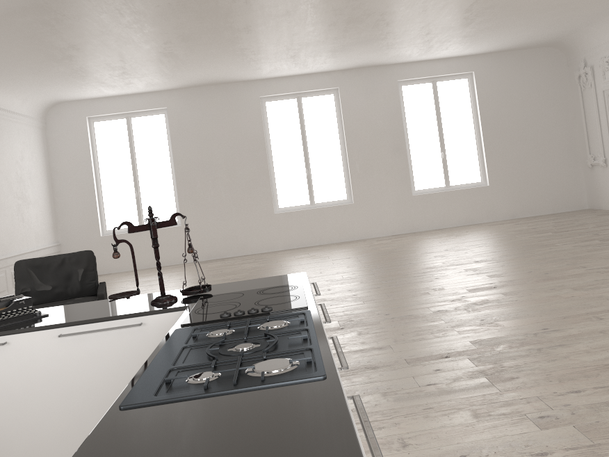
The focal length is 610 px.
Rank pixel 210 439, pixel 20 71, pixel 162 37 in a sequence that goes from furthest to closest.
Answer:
pixel 20 71, pixel 162 37, pixel 210 439

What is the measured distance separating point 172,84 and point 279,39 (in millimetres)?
3656

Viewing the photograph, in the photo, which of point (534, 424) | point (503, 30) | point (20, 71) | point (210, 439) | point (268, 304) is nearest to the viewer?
point (210, 439)

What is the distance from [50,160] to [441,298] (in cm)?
1001

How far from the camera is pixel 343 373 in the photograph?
4.50 meters

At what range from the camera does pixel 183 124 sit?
1348 centimetres

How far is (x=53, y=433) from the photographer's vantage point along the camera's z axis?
294 cm

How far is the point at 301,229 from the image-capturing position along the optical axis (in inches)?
541

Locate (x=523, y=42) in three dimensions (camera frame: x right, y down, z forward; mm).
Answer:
(4738, -3998, 12840)

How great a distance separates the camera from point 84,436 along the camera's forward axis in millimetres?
2951

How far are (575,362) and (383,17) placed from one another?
264 inches

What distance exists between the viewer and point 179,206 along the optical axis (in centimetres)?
1374

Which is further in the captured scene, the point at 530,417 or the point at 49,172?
the point at 49,172

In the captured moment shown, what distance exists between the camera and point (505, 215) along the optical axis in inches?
547

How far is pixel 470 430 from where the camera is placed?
3.28 meters

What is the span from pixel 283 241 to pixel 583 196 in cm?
695

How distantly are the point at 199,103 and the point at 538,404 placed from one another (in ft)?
36.9

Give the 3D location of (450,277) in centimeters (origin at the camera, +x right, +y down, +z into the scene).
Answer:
(182, 60, 771)

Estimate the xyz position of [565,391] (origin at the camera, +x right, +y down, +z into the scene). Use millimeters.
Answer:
(1511, 937, 3614)

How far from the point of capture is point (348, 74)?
1354 cm

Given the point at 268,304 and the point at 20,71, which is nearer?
the point at 268,304

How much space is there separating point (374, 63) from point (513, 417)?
1085cm
